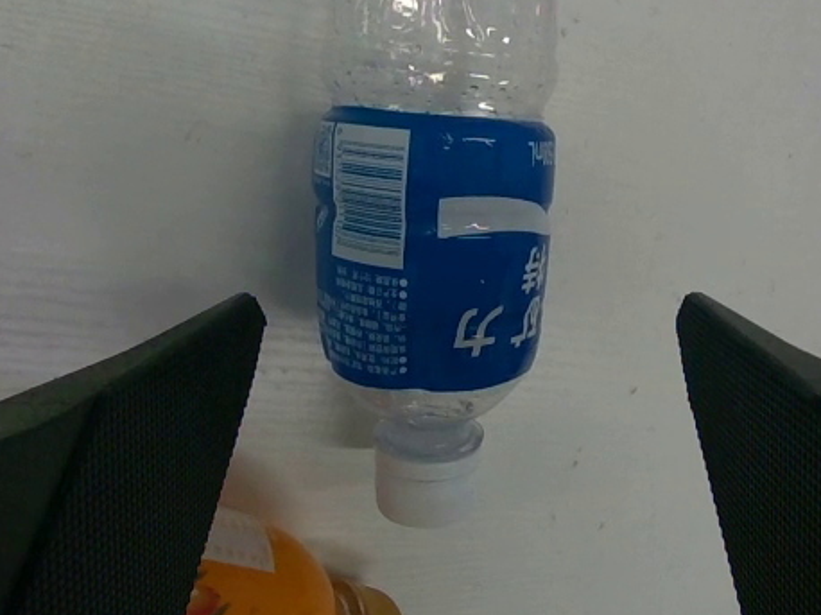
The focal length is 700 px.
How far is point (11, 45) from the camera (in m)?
0.176
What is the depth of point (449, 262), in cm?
16.8
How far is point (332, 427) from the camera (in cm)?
22.4
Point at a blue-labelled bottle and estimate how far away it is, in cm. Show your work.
Location: (434, 176)
Endpoints: (316, 150), (554, 162)
Apparent size = sqrt((554 - 316)**2 + (162 - 150)**2) = 238 px
Actual size ~ 6.1 cm
Depth = focal length * actual size / apparent size = 700 * 6.1 / 238 = 17.9 cm
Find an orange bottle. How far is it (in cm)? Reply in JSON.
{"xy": [266, 597], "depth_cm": 16.9}
